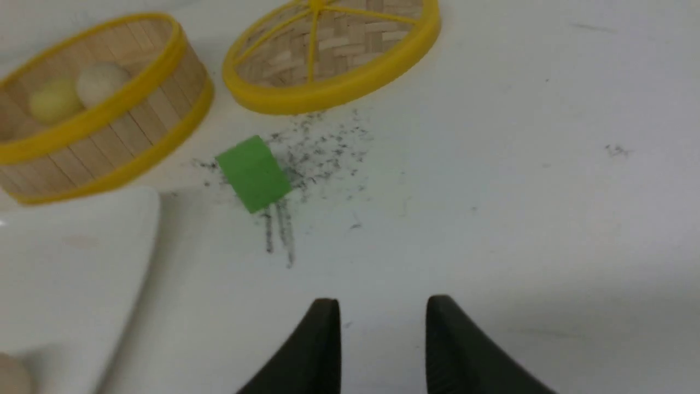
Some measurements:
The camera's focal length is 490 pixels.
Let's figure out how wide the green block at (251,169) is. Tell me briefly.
3.4 cm, roughly.
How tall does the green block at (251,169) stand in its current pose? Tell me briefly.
Its top is 3.5 cm up.
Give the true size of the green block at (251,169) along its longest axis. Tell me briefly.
It's 4.8 cm long.
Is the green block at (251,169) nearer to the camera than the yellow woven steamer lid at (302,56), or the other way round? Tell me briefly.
The green block is closer to the camera.
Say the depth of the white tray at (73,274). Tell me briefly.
36.0 cm or so.
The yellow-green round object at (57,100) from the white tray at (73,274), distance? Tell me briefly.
Just about 20.4 cm.
